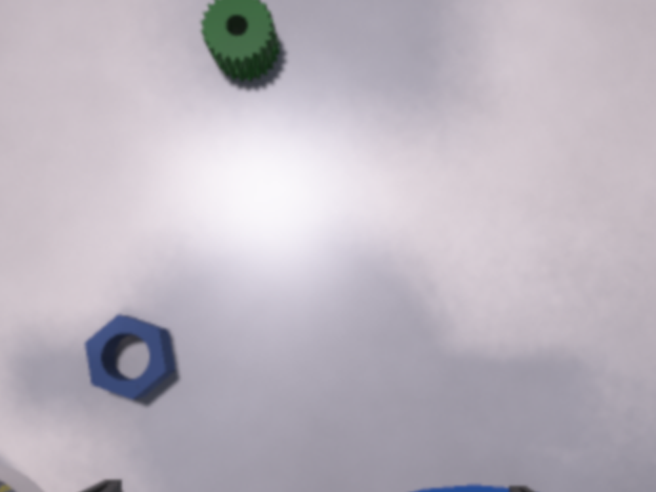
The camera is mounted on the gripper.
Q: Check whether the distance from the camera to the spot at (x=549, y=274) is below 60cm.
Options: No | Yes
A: Yes
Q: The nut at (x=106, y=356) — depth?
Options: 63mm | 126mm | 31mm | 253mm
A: 253mm
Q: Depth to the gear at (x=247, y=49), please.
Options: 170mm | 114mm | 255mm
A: 255mm
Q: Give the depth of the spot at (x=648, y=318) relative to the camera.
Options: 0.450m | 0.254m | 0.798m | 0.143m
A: 0.254m
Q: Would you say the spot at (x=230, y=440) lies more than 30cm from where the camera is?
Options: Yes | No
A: No
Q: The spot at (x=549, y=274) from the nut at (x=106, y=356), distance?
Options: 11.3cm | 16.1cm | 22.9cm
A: 16.1cm
